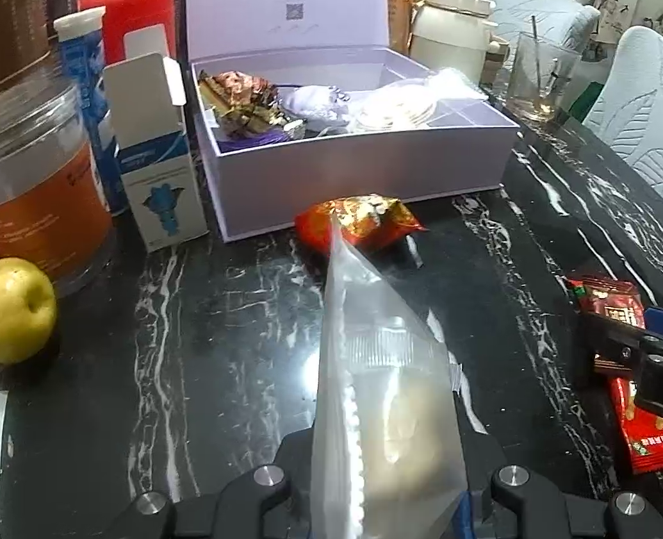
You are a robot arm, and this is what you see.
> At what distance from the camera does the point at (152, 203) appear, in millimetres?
Close to 208 mm.
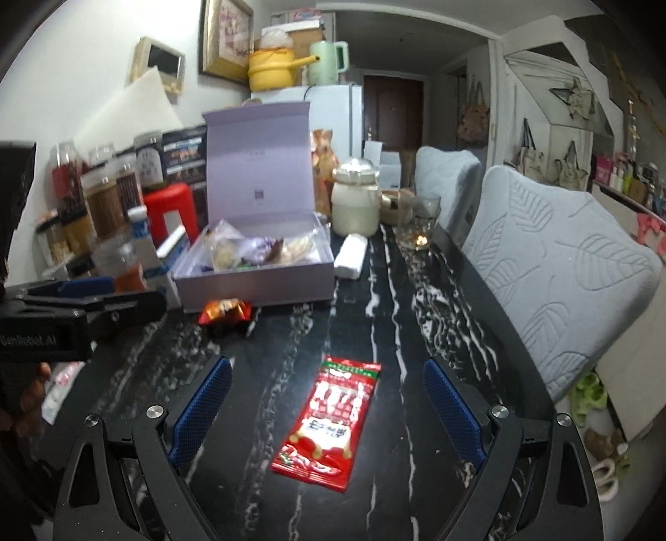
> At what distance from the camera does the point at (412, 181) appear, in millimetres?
Close to 962 mm.
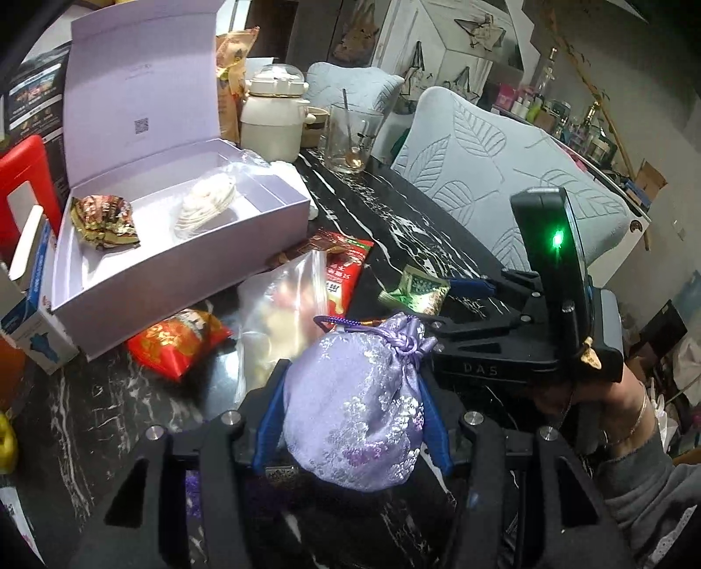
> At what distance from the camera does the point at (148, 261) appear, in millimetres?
Close to 136 mm.
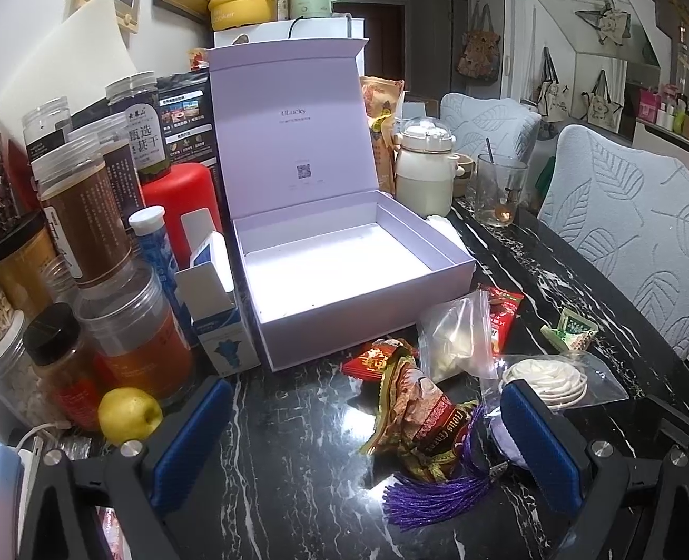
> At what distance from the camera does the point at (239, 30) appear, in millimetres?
Close to 796 mm.
